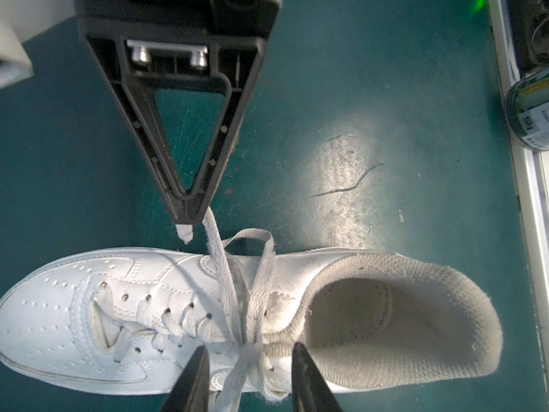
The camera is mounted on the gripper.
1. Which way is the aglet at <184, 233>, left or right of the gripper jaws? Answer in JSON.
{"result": "left"}
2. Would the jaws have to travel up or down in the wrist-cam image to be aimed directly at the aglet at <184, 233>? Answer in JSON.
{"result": "up"}
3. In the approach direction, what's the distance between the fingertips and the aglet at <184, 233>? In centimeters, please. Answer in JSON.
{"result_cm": 5.3}
